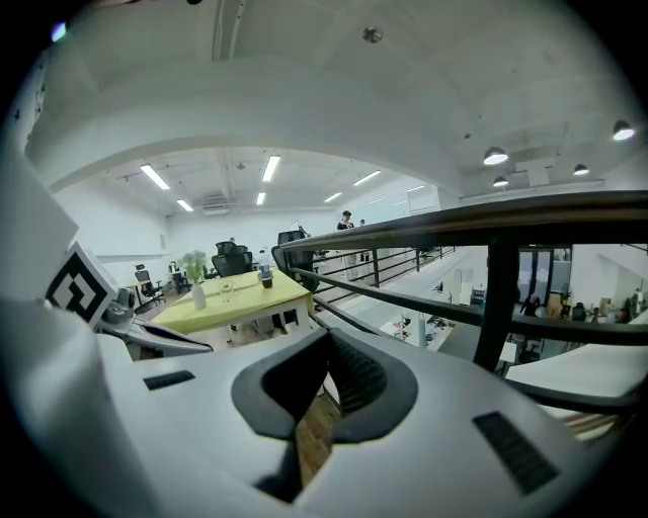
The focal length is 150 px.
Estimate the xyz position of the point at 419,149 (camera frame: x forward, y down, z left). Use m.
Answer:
(2.488, -2.181, -1.862)

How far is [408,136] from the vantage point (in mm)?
2224

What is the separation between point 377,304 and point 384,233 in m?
1.697

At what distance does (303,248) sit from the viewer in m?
0.999

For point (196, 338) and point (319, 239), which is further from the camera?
point (196, 338)

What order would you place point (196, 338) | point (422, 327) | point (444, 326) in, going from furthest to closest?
1. point (444, 326)
2. point (196, 338)
3. point (422, 327)

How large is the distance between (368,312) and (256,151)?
4162 mm

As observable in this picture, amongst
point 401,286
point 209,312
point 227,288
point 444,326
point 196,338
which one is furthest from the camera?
point 444,326

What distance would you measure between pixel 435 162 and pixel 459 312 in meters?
4.224

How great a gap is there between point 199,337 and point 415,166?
4.649 meters

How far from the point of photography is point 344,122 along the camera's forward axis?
1.618m

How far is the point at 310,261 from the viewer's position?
1.789 metres

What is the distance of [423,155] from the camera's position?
261.2cm

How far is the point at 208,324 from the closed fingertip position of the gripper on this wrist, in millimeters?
685

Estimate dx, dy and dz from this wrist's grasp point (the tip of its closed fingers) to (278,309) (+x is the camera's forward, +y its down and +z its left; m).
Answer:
(0.573, 0.203, 0.229)

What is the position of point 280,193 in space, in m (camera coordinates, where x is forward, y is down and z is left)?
(5.389, -2.323, 1.812)

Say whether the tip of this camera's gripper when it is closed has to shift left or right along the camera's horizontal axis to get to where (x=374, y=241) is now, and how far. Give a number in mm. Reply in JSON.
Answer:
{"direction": "right", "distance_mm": 146}

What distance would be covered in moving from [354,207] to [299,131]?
483.6 cm

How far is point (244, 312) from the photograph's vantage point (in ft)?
1.925

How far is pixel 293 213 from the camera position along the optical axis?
5.857 m

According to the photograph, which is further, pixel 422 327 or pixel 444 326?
pixel 444 326

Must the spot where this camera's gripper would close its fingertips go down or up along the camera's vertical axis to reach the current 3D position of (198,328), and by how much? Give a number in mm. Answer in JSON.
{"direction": "down", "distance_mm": 256}

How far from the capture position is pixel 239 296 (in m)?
0.756

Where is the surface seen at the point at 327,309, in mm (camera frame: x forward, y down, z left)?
(862, 316, 8)

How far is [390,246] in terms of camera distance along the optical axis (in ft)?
1.371

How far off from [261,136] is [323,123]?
0.763 meters

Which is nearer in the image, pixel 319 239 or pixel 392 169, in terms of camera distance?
pixel 319 239
